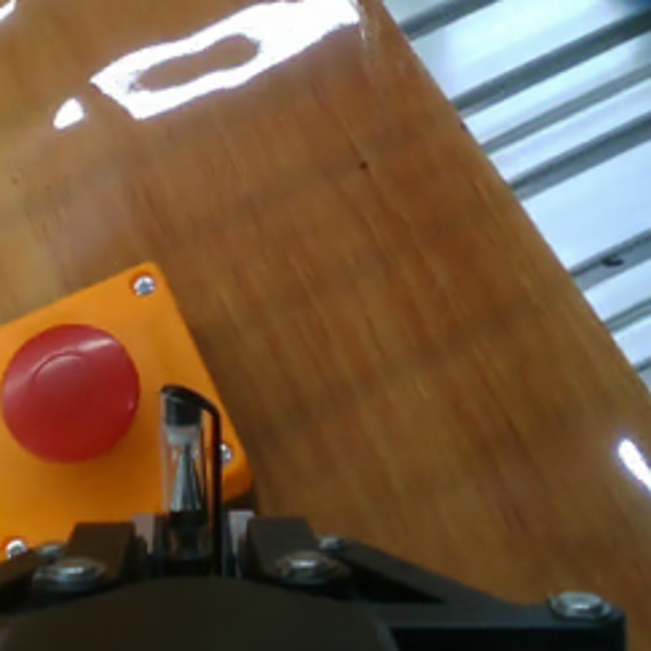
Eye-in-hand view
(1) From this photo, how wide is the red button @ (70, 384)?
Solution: 3.9 centimetres.
